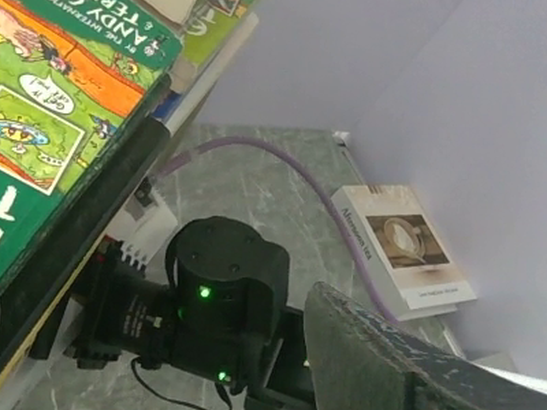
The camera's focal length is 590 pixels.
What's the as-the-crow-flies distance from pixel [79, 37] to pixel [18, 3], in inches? 1.2 in
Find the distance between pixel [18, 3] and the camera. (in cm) 25.0 cm
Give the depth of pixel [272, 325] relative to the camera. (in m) 0.376 m
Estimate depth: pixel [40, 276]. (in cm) 24.1 cm
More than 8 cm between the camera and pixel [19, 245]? Yes
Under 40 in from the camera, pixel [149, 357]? Yes
